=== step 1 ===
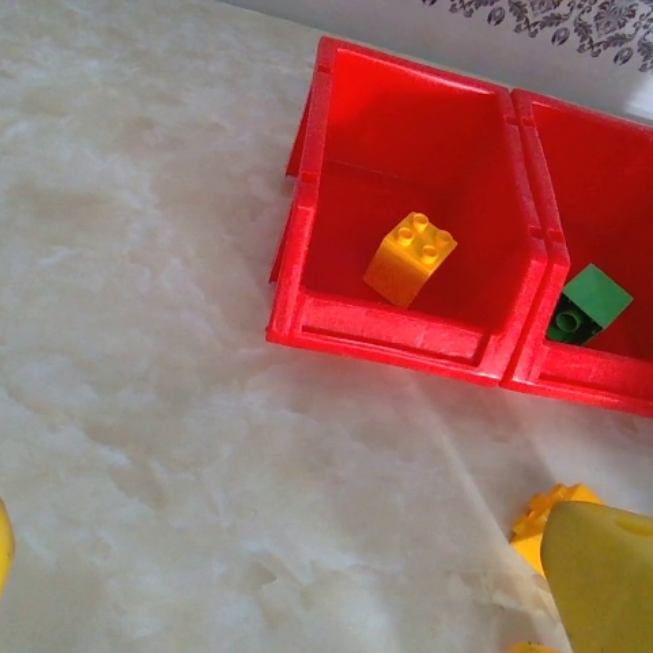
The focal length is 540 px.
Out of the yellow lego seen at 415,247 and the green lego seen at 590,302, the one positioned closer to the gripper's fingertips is the yellow lego.
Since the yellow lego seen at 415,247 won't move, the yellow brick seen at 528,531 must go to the left in the image to meet it.
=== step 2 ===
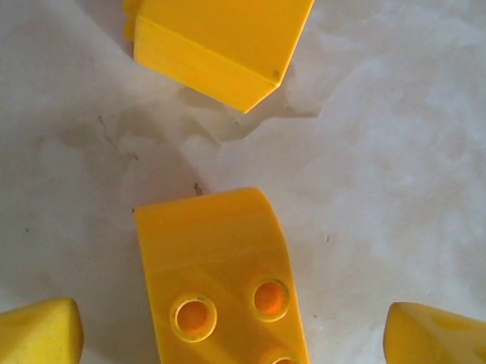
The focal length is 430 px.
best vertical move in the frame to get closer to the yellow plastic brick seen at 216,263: up
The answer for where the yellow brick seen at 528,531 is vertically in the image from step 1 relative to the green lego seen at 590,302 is down.
